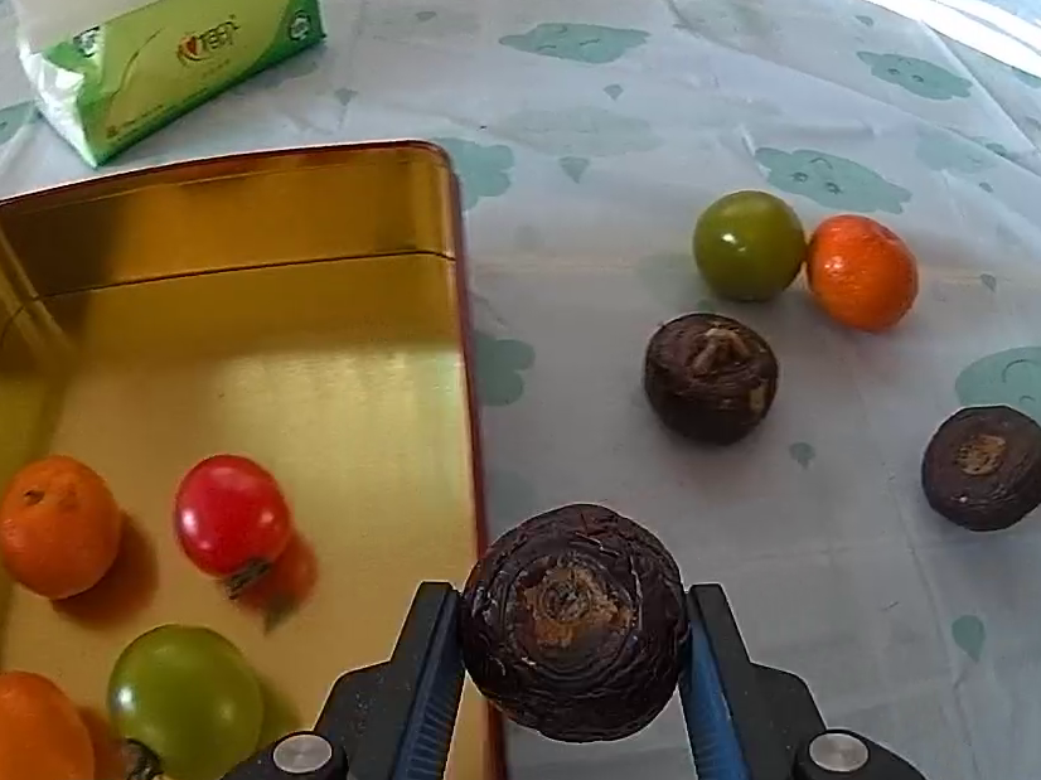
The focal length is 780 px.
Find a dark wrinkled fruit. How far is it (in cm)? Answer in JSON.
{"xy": [575, 624], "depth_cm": 10.9}
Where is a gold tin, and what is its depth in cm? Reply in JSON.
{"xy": [468, 359], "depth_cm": 17.2}
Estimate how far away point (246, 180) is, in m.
0.22
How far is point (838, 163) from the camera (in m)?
0.31
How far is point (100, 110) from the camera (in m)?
0.27
